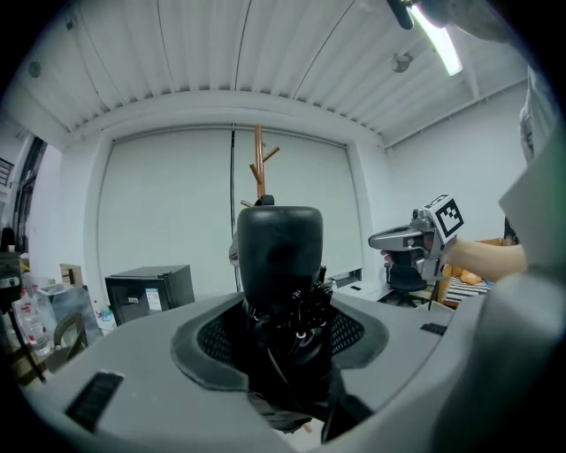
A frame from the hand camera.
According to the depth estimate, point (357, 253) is 5.7 ft from the camera.
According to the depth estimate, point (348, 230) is 5.6 ft from the camera.
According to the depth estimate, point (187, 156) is 3.9 ft from the camera.
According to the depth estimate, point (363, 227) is 5.7 ft from the camera.
